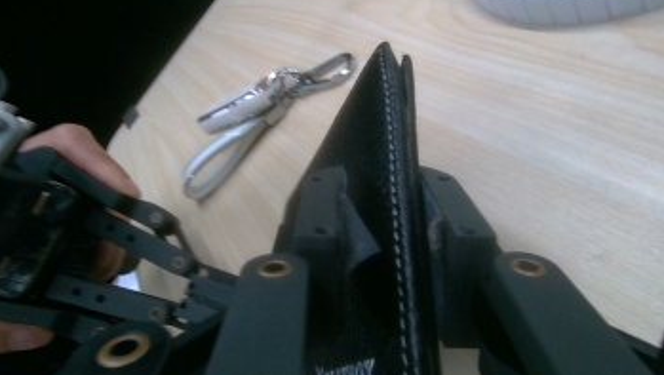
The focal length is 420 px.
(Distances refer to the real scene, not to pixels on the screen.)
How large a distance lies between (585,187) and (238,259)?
0.169 meters

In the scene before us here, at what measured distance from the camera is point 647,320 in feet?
0.355

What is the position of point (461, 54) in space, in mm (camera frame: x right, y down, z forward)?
(61, -63, 192)

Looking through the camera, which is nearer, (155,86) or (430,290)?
(430,290)

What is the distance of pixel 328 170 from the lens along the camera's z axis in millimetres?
110

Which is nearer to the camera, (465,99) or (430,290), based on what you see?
(430,290)

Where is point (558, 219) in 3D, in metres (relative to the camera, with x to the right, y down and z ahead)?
(0.074, 0.010, 0.133)

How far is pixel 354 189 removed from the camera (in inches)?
4.02

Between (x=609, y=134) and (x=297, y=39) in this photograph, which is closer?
(x=609, y=134)

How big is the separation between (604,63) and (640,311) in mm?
87

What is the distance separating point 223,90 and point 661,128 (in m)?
0.300

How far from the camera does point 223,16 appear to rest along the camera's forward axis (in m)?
0.433

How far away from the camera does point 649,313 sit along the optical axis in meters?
0.108

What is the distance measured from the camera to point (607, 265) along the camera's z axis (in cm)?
11.9

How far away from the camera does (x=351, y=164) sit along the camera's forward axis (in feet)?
0.368

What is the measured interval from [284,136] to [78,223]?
120 mm

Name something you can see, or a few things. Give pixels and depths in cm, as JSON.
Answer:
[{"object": "wallet", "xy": [377, 126], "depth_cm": 10.8}]

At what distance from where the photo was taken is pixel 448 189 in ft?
0.299
